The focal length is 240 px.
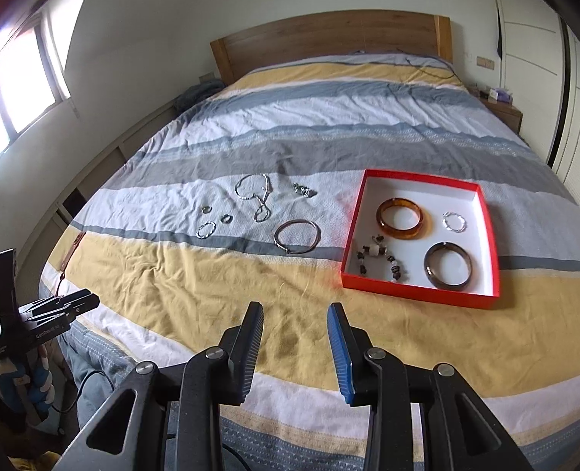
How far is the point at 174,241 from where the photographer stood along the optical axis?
1.365 ft

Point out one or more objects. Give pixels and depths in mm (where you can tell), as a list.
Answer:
- silver ring (455,221)
- bead bracelet (381,259)
- dark bangle (448,266)
- red box (419,286)
- bed (213,294): 310 mm
- amber bangle (400,219)

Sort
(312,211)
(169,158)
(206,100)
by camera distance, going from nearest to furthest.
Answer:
1. (312,211)
2. (169,158)
3. (206,100)

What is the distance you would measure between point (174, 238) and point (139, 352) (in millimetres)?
230

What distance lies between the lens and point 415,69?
3.158 ft

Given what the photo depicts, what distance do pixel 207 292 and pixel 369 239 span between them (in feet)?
0.80

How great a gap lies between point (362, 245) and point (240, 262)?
0.581 ft

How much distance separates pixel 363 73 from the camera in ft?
3.46

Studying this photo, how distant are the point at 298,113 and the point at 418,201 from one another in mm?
562

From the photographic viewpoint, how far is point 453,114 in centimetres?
59.3

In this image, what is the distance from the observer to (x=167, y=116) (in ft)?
5.50

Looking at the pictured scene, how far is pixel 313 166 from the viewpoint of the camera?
0.47 m

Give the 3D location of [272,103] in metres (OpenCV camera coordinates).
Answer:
(-0.080, -0.583, 0.917)

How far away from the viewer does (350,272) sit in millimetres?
291

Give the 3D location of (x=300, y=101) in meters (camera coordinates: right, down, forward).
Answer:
(0.041, -0.547, 0.846)

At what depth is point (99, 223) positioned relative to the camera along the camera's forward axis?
56.4 centimetres

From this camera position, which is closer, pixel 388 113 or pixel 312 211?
pixel 312 211

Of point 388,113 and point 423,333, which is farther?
point 388,113
